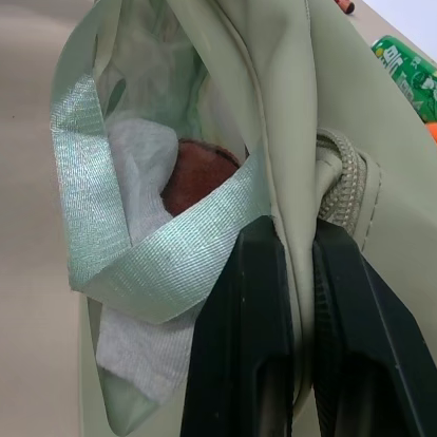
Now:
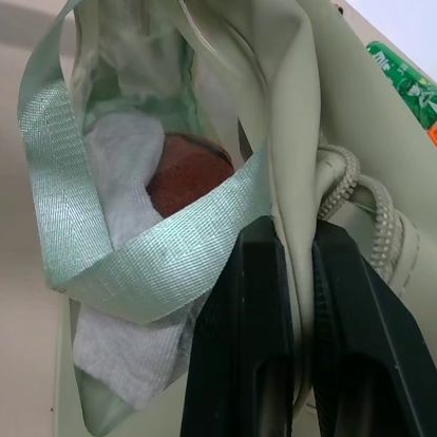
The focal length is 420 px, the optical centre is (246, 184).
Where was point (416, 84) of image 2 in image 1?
[430, 78]
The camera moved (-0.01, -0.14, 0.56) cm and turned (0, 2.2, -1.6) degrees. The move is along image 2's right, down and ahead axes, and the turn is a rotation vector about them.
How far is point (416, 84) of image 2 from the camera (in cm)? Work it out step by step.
Match in image 1: (430, 78)
Lens distortion: small
With the camera's turn undone = (430, 78) rotated by (0, -2.2, 1.6) degrees = (414, 85)
Disparity in x = 414 − 416 = -2 px, too small to triangulate
Depth ≈ 49.4 cm
